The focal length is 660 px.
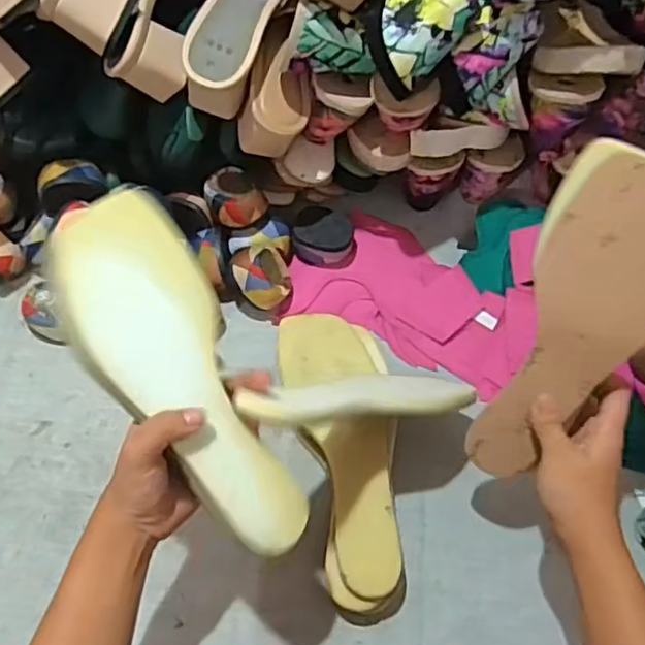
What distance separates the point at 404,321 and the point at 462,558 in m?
0.225

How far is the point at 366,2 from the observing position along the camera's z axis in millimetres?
529

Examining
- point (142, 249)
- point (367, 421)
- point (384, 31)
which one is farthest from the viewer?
point (367, 421)

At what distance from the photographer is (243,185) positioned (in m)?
0.641

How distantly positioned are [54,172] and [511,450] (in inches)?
18.73

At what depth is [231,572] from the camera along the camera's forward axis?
549mm

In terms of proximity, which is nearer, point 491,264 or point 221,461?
point 221,461

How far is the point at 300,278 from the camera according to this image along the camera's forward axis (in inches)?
26.66

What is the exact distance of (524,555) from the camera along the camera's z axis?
55.6cm

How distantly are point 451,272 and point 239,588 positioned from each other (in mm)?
358

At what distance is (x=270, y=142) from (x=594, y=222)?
0.966 ft

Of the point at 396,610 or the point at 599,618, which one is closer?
the point at 599,618

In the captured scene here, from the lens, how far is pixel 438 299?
0.656 metres

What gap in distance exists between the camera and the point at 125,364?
1.287ft

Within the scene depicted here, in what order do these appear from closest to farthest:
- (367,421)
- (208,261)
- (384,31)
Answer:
(384,31)
(367,421)
(208,261)

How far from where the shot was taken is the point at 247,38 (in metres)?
0.547

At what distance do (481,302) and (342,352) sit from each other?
0.153 metres

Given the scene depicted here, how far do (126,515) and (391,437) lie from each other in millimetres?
251

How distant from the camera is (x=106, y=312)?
0.384 metres

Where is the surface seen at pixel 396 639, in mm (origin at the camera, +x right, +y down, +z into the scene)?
(59, 252, 525)

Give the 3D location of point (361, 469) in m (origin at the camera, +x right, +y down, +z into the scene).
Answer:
(0.032, 0.121, 0.543)

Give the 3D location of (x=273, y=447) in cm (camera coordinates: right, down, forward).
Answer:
(-4.4, 11.3, 59.4)

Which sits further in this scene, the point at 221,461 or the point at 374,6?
the point at 374,6
